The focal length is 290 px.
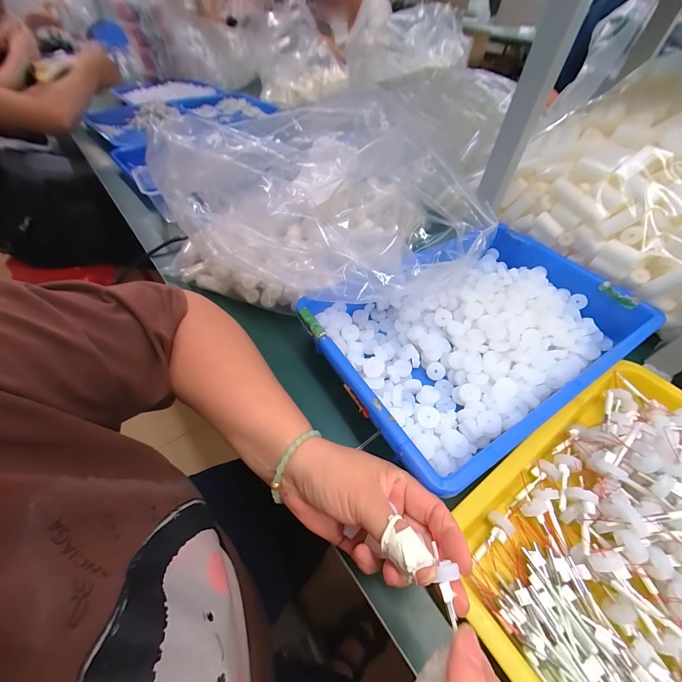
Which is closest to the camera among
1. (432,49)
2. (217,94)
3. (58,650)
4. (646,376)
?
(58,650)

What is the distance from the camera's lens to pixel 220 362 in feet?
0.921

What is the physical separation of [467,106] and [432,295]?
447mm

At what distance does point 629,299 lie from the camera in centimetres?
36.3

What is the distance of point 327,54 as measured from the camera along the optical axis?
1.051m

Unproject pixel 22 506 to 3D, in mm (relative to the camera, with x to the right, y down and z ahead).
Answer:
(-172, 89, 159)

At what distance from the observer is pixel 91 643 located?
0.154 metres

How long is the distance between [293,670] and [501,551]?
392 millimetres

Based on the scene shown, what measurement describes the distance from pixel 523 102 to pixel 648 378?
0.346 meters

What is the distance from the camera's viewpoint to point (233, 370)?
0.905ft

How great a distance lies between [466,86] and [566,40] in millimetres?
335

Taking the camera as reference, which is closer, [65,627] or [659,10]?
[65,627]

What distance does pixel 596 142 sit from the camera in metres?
0.385

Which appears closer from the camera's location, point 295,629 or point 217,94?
point 295,629

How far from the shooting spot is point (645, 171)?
1.150ft

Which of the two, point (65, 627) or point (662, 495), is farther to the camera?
point (662, 495)

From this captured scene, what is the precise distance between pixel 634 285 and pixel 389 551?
0.431 m

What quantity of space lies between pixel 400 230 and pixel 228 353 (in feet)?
0.966

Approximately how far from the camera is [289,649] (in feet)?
1.423

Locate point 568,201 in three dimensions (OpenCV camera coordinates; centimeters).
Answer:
(30.7, -18.8, 39.7)

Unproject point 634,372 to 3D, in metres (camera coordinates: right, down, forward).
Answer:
(0.328, 0.036, 0.329)

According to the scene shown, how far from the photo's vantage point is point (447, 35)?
0.741m

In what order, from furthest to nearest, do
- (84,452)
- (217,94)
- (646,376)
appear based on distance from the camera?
(217,94) > (646,376) > (84,452)
